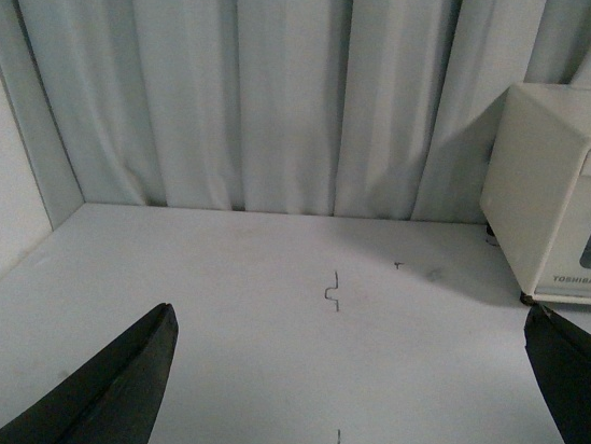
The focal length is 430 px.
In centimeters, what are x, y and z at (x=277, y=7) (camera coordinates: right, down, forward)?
(-2.0, -23.3, 46.1)

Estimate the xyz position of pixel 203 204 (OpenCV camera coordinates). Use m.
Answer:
(-0.131, -0.026, 0.622)

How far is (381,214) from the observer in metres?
0.610

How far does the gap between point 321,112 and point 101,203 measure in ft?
1.166

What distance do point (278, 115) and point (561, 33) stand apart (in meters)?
0.337

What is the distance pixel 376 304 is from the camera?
477 millimetres

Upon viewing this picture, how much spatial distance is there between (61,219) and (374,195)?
0.444 m

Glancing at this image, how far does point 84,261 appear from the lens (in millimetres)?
529

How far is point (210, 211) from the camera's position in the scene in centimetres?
63.4

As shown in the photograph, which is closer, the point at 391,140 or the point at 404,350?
the point at 404,350

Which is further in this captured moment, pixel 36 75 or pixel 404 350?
pixel 36 75

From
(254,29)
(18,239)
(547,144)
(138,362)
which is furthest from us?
(18,239)

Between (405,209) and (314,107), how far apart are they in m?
0.194

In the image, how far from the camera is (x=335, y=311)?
46.7cm

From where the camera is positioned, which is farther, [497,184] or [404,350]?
[497,184]

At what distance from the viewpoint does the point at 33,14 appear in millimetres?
485

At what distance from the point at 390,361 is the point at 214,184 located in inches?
13.23

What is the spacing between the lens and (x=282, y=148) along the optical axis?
0.561 metres

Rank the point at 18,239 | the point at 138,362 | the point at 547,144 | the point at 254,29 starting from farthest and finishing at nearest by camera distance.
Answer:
the point at 18,239 → the point at 254,29 → the point at 547,144 → the point at 138,362

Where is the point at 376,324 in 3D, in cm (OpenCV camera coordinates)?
(8.5, 10.8, 45.0)

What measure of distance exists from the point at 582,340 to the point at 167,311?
0.281ft

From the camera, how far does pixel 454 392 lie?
0.378 meters

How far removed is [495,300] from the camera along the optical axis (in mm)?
481
